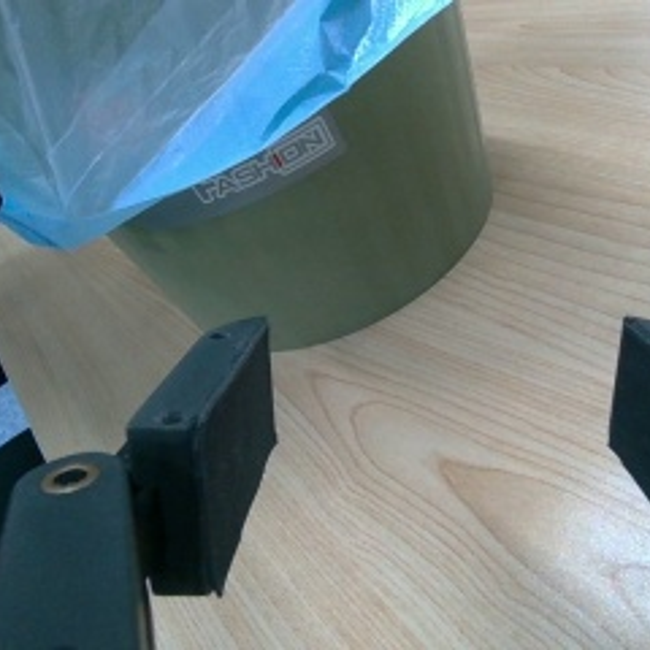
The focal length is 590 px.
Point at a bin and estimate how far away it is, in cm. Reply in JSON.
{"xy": [326, 228], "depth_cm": 20.6}
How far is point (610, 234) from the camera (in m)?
0.225
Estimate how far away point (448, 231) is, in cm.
23.5
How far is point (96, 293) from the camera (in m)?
0.349
